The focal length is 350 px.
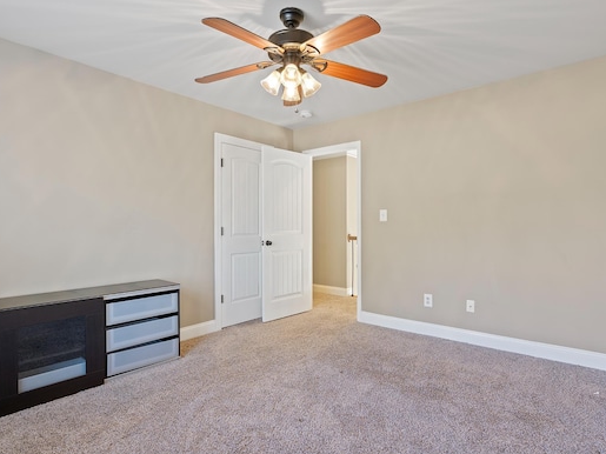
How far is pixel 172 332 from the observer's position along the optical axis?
2.98 meters

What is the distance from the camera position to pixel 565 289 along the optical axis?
2899 millimetres

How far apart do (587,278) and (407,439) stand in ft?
6.78

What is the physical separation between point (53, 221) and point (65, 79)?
1102mm

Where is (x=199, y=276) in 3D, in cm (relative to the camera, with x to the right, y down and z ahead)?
(-108, 52, 370)

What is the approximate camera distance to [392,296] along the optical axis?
3.92m

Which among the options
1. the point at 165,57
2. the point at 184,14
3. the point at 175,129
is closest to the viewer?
the point at 184,14

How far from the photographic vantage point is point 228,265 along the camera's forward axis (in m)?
3.93

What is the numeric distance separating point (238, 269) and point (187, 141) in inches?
58.4

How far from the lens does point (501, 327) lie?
3210mm

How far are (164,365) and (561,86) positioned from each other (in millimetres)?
3957

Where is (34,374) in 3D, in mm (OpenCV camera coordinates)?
(-1743, 960, 2290)

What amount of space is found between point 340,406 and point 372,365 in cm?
74

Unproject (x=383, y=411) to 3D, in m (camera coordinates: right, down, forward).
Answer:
(0.49, 1.13, 2.16)

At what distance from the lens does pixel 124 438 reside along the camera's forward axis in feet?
6.23

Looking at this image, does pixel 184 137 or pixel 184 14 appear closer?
pixel 184 14

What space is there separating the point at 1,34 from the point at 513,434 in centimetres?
404

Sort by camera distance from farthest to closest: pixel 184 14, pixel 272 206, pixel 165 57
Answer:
pixel 272 206 → pixel 165 57 → pixel 184 14

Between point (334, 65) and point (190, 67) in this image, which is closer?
point (334, 65)

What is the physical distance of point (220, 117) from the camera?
153 inches

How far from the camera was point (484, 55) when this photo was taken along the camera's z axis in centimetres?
269

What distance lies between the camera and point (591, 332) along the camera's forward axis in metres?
2.79
